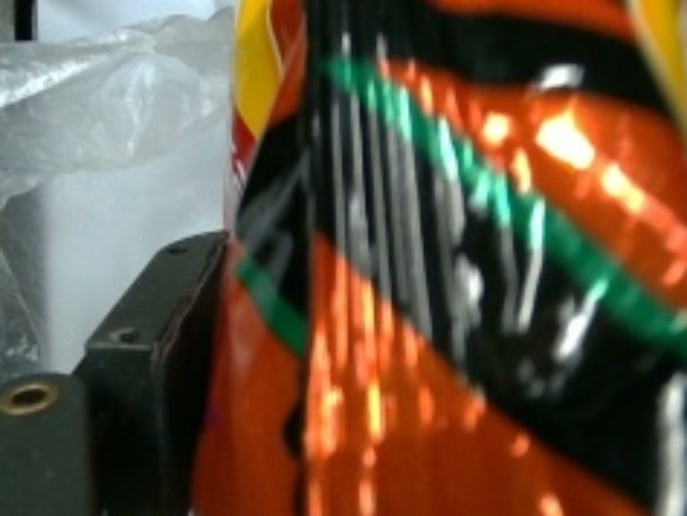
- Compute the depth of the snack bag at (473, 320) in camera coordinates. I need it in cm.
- about 5.9 centimeters
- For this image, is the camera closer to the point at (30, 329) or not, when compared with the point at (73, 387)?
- no
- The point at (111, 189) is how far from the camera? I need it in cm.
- about 26.5 centimeters
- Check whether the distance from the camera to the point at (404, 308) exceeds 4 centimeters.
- yes
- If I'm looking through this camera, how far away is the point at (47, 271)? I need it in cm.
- about 24.0 centimeters
